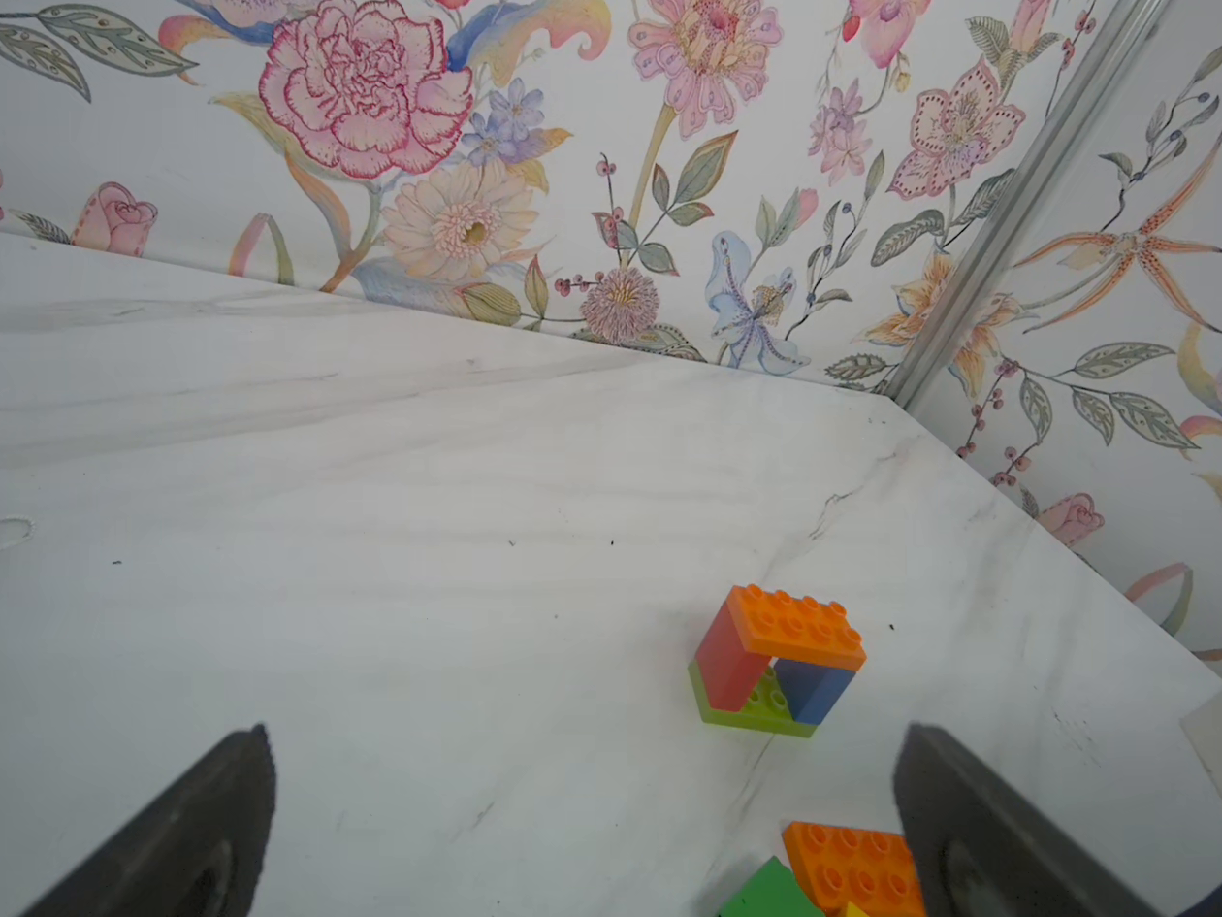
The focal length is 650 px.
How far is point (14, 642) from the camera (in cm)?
23.9
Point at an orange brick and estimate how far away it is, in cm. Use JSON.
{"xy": [793, 629], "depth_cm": 30.6}
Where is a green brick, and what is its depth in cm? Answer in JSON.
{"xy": [767, 710], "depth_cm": 32.7}
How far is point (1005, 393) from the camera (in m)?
0.819
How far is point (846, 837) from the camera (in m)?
0.284
